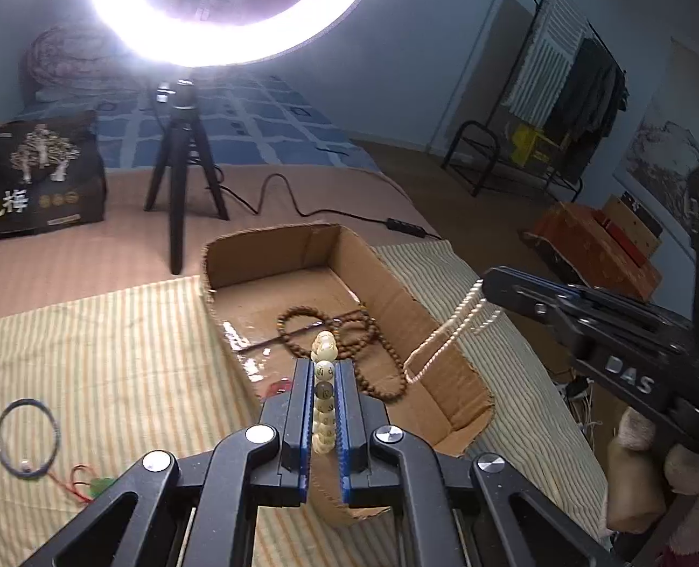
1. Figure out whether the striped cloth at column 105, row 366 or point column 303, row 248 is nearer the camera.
The striped cloth at column 105, row 366
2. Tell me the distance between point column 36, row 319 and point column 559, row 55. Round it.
About 243 centimeters
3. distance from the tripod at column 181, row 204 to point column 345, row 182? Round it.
About 35 centimeters
